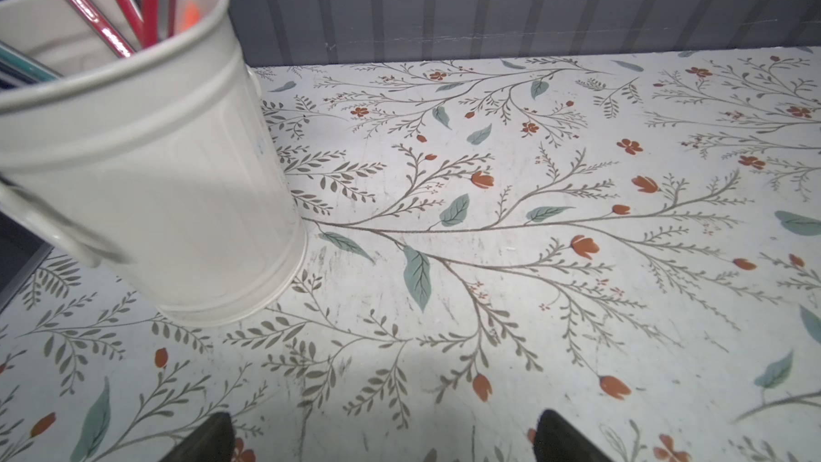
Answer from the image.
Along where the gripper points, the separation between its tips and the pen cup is 3.1 cm.
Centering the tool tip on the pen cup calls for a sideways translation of 7.6 cm to the left.
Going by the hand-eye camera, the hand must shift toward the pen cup up.
